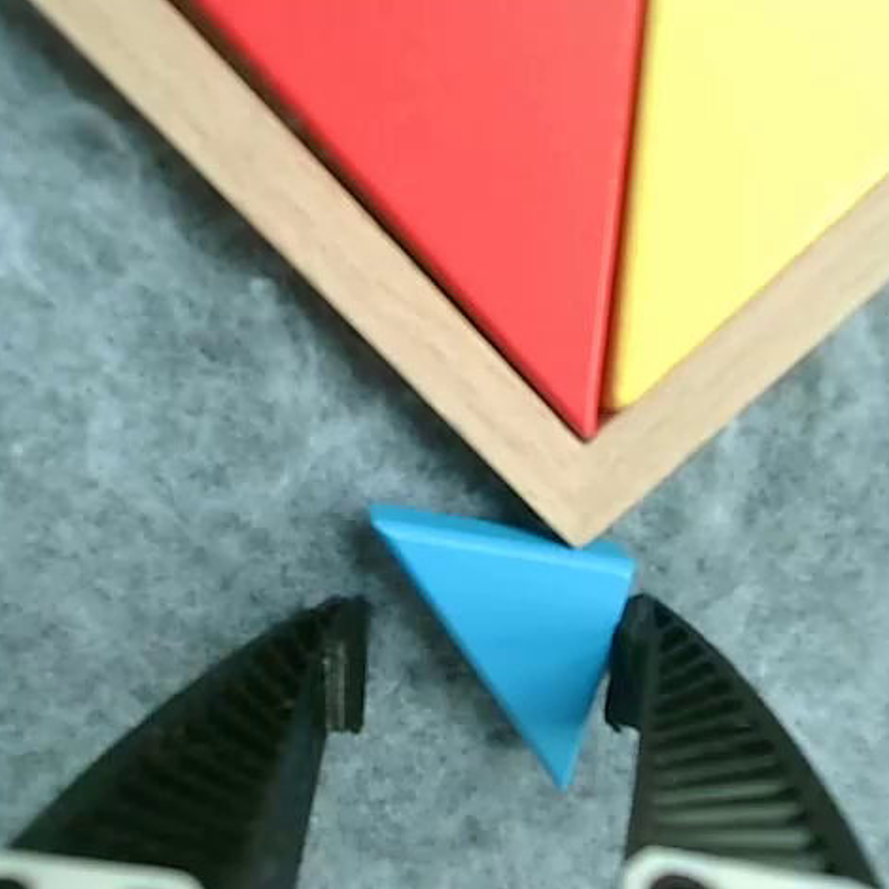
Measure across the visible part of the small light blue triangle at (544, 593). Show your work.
Actual span ≈ 2.4 cm
Edges: (461, 653), (614, 544)
Span in the image = √((614 - 461)² + (653 - 544)²) = 188 px
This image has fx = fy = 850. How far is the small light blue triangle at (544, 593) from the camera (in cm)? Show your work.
Distance from the camera = focal length × actual span / span in the image = 850 × 2.4 / 188 = 10.9 cm
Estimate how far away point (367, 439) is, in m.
0.109
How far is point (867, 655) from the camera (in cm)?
12.2
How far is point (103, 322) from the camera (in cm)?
10.4
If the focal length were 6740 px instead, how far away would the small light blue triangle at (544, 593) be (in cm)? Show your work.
Distance from the camera = focal length × actual span / span in the image = 6740 × 2.4 / 188 = 86.0 cm
